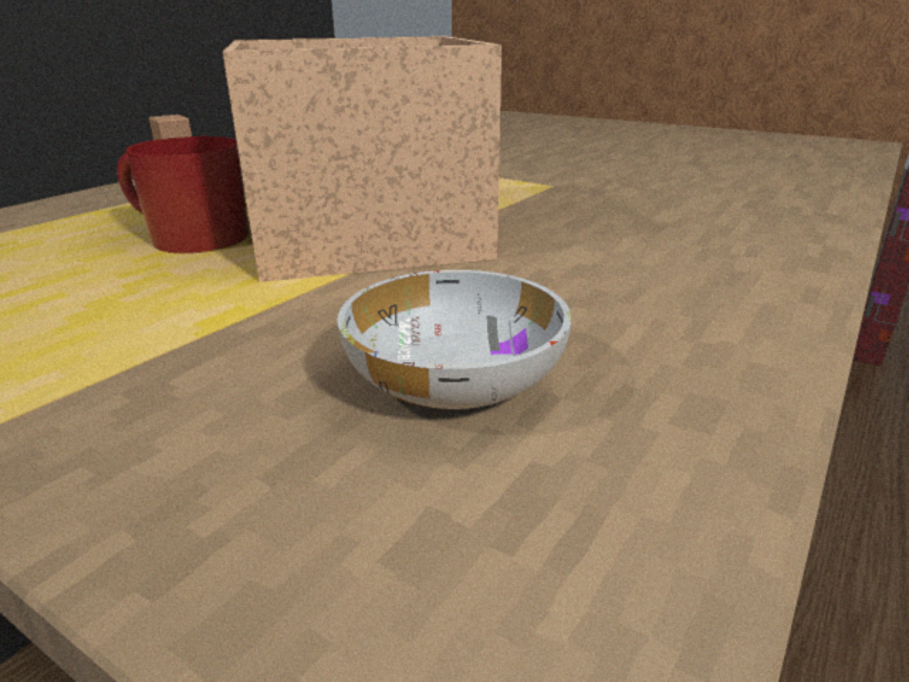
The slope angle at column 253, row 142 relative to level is 90 deg.
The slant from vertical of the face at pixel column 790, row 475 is 90 deg.
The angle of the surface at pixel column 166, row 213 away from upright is 3 deg.
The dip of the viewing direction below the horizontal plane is 27 deg.
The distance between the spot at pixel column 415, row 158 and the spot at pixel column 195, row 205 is 16.4 cm.
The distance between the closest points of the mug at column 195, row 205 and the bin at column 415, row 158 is 0.7 cm.
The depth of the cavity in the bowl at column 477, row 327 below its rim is 2.8 cm.
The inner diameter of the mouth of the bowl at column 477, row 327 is 9.7 cm.
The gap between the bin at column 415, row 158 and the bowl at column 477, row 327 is 10.1 cm.
